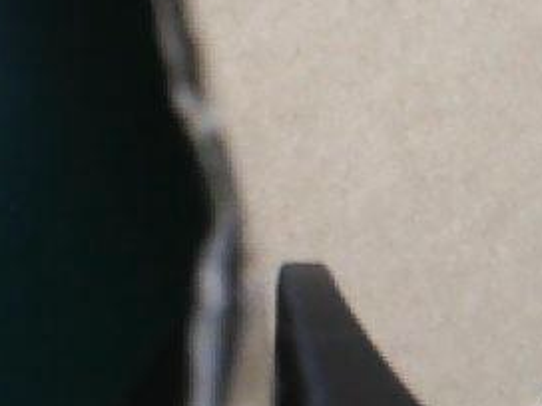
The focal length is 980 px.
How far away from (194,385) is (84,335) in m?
0.11

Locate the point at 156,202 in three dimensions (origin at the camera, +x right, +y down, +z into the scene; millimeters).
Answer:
(-23, 0, 202)

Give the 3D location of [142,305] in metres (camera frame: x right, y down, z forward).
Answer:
(-0.026, 0.021, 0.204)

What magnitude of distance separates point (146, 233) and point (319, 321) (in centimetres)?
10.6

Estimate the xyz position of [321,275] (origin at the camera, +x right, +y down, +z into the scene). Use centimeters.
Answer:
(0.6, 0.8, 11.4)

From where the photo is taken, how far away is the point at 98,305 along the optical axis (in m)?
0.20

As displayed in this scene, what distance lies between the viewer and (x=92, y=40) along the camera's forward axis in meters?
0.19

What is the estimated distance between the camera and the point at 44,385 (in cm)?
20.0

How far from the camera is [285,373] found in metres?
0.10

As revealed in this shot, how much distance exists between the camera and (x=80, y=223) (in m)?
0.20

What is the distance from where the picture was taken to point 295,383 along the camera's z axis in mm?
92

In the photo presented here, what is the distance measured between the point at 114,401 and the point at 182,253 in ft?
0.10

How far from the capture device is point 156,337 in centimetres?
20.7

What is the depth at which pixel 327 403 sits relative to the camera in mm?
87

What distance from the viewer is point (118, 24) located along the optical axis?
7.66 inches

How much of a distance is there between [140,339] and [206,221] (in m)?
0.03
